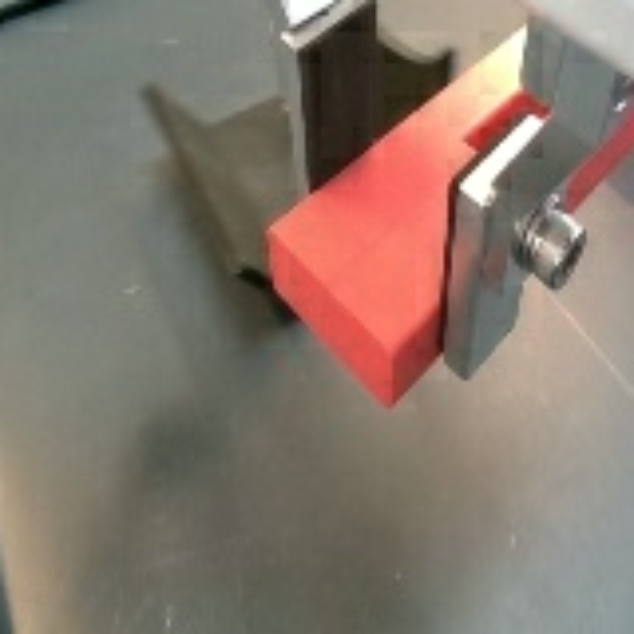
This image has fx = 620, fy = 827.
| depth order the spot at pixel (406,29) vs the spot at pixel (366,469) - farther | the spot at pixel (406,29) |
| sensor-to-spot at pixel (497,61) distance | 18.5 centimetres |
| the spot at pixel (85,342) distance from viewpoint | 29.1 centimetres |
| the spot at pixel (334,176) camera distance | 16.3 centimetres |
